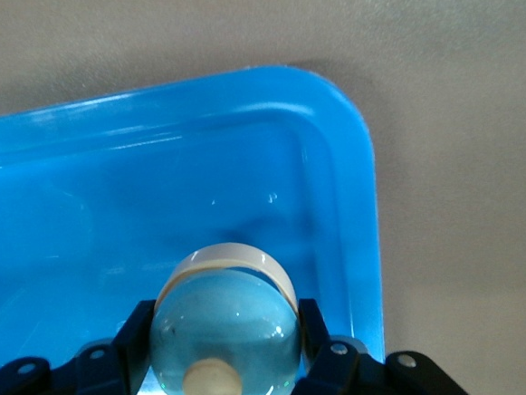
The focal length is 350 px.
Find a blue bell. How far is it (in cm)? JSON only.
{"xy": [224, 330], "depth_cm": 11.2}
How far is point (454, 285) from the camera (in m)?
0.175
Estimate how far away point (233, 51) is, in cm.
14.4
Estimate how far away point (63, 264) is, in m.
0.191
